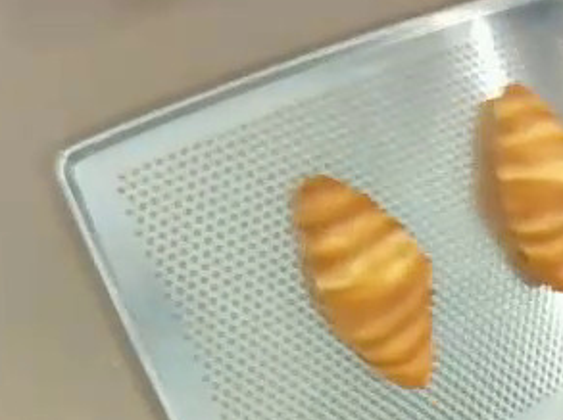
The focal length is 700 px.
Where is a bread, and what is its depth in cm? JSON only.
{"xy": [367, 269], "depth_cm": 40.0}
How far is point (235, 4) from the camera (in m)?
0.410
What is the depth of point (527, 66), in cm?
46.5
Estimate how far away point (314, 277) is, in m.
0.418
